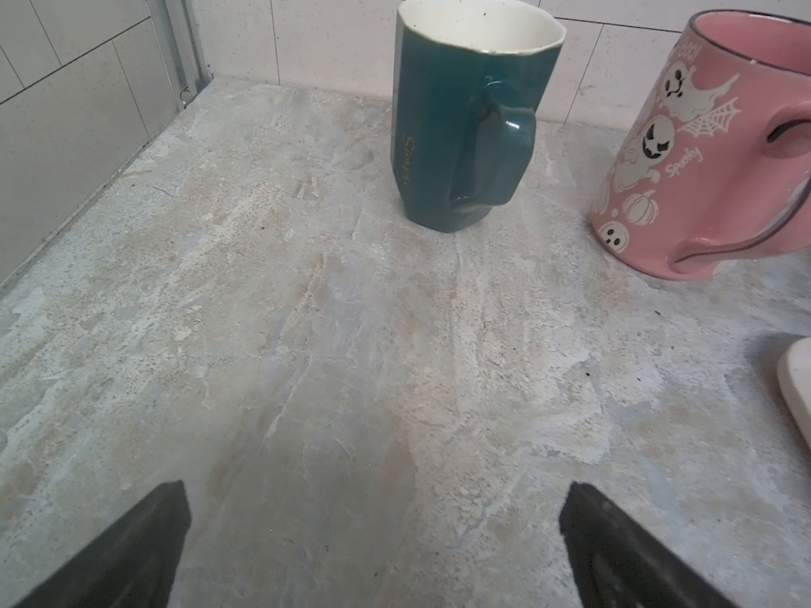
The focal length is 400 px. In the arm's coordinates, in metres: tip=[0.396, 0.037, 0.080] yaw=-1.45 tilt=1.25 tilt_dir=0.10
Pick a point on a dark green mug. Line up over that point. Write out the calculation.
Dark green mug: pixel (464, 111)
Going straight down, the gripper lands at: (361, 575)
Offset right in the image ≈ 0.047 m
Offset up in the image ≈ 0.160 m
Image right, in the arm's axes = (cos(yaw), sin(yaw)) = (cos(-1.45), sin(-1.45)) = (0.121, -0.993)
Image up, in the arm's axes = (-sin(yaw), cos(yaw)) = (0.993, 0.121)
Move = offset right × image right + offset up × image up = 0.047 × (0.121, -0.993) + 0.160 × (0.993, 0.121) = (0.165, -0.027) m
New position = tip + move = (0.396, 0.037) + (0.165, -0.027) = (0.561, 0.010) m
Distance to move = √(0.165² + (-0.027)²) = 0.167 m
Lined up to begin with (within 0.02 m)? 0.167 ≥ 0.02, so no
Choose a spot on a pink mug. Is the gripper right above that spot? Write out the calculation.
Pink mug: pixel (716, 143)
Going straight down, the gripper lands at: (361, 575)
Offset right in the image ≈ 0.168 m
Offset up in the image ≈ 0.145 m
Image right, in the arm's axes = (cos(yaw), sin(yaw)) = (cos(-1.45), sin(-1.45)) = (0.121, -0.993)
Image up, in the arm's axes = (-sin(yaw), cos(yaw)) = (0.993, 0.121)
Move = offset right × image right + offset up × image up = 0.168 × (0.121, -0.993) + 0.145 × (0.993, 0.121) = (0.164, -0.149) m
New position = tip + move = (0.396, 0.037) + (0.164, -0.149) = (0.560, -0.112) m
Distance to move = √(0.164² + (-0.149)²) = 0.222 m
Lined up (within 0.02 m)? 0.222 ≥ 0.02, so no
